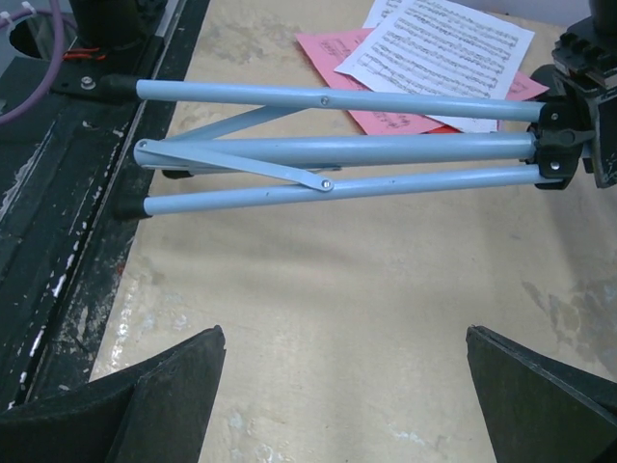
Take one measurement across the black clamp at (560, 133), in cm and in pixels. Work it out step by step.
Real span ≈ 4.5 cm
Edge pixels: (540, 172), (574, 107)
Span in the image = √((574 - 540)² + (172 - 107)²) = 73 px
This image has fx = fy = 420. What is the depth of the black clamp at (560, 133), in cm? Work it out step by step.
Distance from the camera = focal length · real span / span in the image = 420 · 4.5 / 73 = 25.9 cm
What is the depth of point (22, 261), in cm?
32.4
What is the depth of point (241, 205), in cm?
29.4
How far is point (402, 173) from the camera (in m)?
0.454
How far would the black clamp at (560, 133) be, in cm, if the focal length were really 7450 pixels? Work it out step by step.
Distance from the camera = focal length · real span / span in the image = 7450 · 4.5 / 73 = 459.2 cm
